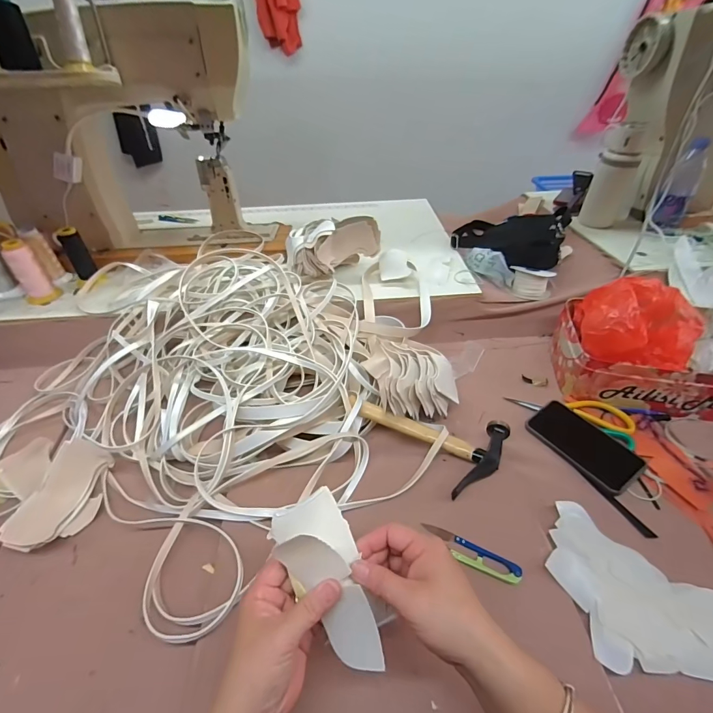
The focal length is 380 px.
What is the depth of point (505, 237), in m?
0.841
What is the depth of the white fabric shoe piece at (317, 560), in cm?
31.2
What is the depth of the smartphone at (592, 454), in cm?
59.0
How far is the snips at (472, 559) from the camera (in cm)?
45.7
